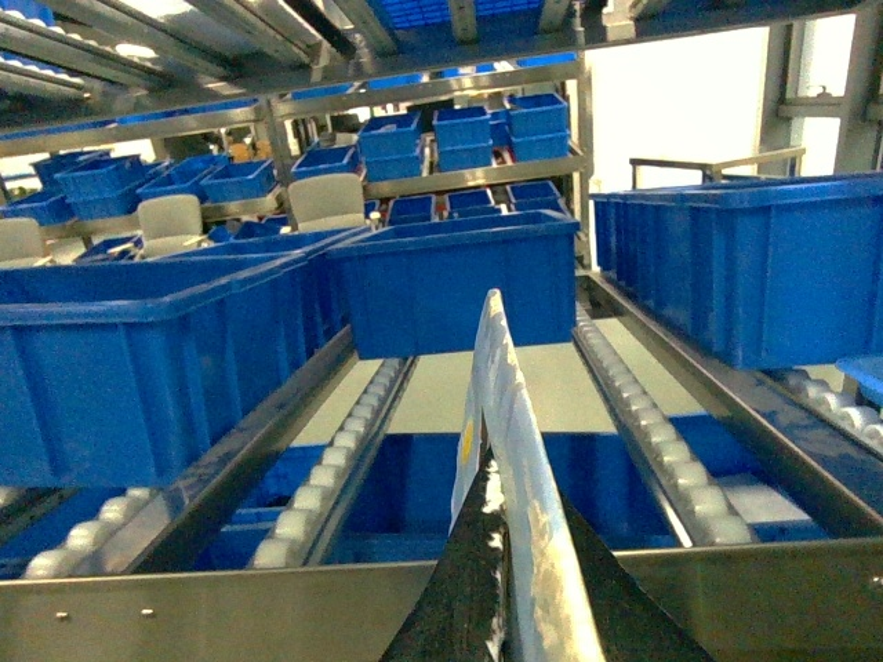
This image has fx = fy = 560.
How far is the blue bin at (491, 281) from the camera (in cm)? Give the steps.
True size ≈ 31.6 cm
Edge pixels: (348, 296), (573, 274)
Size in pixels = √((573 - 348)² + (296 - 274)²) = 226 px
Depth = focal length × true size / size in pixels = 560 × 31.6 / 226 = 78.3 cm
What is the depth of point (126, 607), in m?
0.338
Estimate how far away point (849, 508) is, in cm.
33.4
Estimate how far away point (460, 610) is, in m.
0.064
